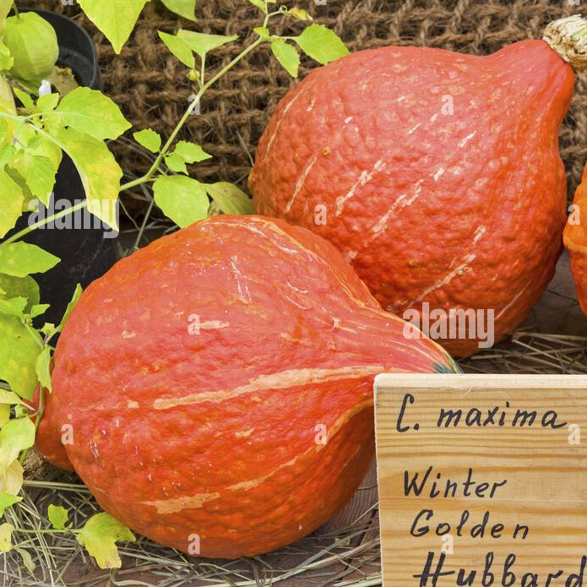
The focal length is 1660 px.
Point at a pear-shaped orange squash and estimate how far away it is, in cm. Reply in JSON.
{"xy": [225, 384], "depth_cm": 93.2}
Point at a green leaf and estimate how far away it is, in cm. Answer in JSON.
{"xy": [93, 171], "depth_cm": 95.6}
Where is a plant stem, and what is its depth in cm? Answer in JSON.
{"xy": [189, 113], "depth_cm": 116.4}
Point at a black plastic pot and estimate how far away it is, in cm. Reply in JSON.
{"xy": [73, 227], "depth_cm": 111.6}
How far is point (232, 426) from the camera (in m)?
0.93
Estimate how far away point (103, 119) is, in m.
0.95
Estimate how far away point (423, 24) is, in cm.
122.3
